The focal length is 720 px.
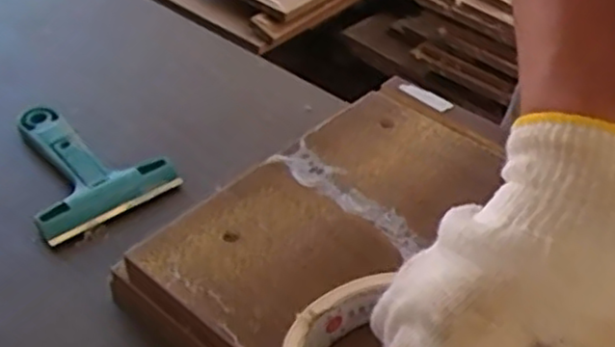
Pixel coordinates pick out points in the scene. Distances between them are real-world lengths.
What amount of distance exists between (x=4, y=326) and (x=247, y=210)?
6.17 inches

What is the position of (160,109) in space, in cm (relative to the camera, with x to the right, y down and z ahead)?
(-12.1, -5.3, 59.8)

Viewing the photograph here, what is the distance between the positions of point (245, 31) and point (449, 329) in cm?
105.9

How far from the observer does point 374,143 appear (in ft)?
1.597

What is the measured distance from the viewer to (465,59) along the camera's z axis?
51.78 inches

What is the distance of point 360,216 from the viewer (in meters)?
0.429

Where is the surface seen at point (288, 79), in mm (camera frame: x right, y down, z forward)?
(-16, -81, 624)

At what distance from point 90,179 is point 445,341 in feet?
1.055

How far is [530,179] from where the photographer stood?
0.957ft

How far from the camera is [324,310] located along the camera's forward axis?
1.156ft

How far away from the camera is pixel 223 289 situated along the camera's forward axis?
1.262 ft

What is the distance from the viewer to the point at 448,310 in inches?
10.80

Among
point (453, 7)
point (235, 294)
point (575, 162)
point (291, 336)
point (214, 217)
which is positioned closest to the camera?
point (575, 162)

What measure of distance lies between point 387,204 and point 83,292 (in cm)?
19.4

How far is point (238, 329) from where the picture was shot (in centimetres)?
36.6

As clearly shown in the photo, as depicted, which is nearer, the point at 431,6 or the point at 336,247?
the point at 336,247

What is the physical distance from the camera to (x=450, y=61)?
1.314 metres

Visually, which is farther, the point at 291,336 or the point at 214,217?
the point at 214,217

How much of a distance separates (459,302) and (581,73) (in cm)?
10.8

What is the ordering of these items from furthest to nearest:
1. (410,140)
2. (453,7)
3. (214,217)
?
(453,7) → (410,140) → (214,217)

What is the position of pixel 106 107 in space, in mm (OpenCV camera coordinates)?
(-164, -54, 595)

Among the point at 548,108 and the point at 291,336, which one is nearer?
the point at 548,108

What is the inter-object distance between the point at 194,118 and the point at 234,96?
1.66 inches
